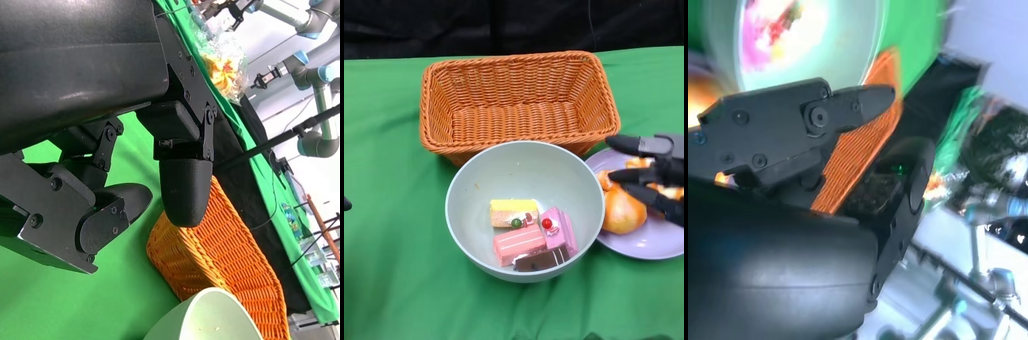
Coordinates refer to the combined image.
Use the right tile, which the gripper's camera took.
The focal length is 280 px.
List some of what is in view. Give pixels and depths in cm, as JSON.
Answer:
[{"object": "bowl", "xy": [797, 39], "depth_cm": 33.1}, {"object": "basket", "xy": [857, 145], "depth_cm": 52.3}]

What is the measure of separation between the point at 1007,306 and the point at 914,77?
28.26 inches

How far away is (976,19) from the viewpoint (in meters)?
2.121

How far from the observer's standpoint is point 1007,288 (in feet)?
4.936

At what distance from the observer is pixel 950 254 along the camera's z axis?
6.351 feet

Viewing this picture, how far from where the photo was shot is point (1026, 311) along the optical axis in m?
1.651

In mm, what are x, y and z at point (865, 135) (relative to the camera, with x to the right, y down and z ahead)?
(15, -67, 531)

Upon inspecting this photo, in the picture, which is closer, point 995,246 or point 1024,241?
point 995,246

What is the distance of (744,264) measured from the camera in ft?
0.227

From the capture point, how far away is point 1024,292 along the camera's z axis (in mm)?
1695

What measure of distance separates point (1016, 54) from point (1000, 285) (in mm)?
1777

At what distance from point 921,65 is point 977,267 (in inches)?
51.47

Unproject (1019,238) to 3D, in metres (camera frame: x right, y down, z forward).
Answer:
(3.080, 1.320, 4.968)

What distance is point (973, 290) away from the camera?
31.51 inches

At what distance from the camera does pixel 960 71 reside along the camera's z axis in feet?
3.644

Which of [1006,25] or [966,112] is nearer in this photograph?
[966,112]

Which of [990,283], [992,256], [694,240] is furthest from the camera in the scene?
[992,256]

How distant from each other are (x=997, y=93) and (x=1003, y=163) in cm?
218.7
